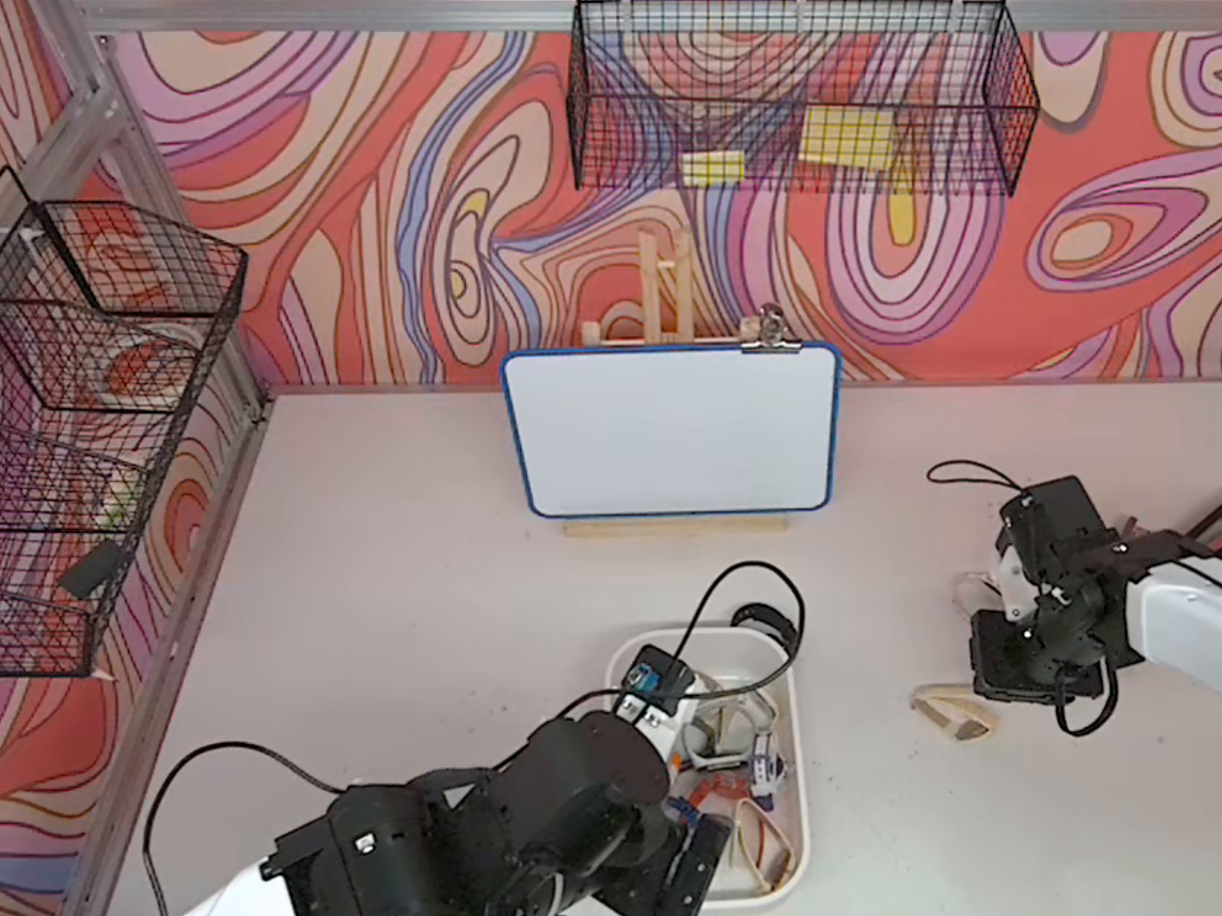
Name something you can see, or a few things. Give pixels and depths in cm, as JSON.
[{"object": "white board blue rim", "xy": [634, 428], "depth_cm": 98.5}]
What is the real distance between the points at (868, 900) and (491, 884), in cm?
45.9
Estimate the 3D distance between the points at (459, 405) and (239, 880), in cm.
55.1
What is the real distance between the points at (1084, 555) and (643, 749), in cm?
32.8
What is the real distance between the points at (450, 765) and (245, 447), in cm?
84.5
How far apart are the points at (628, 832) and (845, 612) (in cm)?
53.7
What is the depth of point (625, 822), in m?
0.51
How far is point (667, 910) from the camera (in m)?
0.62
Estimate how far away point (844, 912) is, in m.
0.86
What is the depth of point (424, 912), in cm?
46.6
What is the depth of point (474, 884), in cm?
50.4
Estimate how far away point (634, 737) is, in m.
0.54
